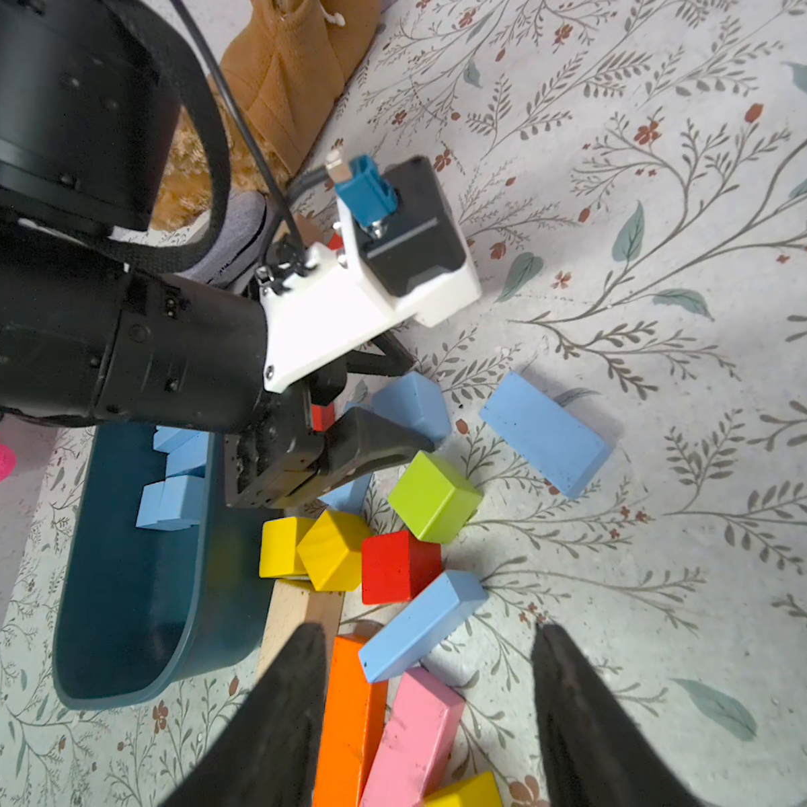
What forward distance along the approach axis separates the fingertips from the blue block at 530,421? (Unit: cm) Around 12.8 cm.
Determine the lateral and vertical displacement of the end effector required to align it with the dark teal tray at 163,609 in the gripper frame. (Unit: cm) Left: 20.9 cm; down: 20.7 cm.
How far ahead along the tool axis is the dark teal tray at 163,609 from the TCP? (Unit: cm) Around 17.9 cm.
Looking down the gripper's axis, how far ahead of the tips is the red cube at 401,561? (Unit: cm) Around 9.9 cm.
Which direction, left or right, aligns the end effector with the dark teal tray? Left.
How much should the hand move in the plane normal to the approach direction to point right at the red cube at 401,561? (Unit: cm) Left: 1.5 cm; down: 7.6 cm.
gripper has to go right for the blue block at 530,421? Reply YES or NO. YES.
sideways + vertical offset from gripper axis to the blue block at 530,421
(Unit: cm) Right: 4.7 cm; down: 2.0 cm.
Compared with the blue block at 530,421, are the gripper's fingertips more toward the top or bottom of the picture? Bottom.
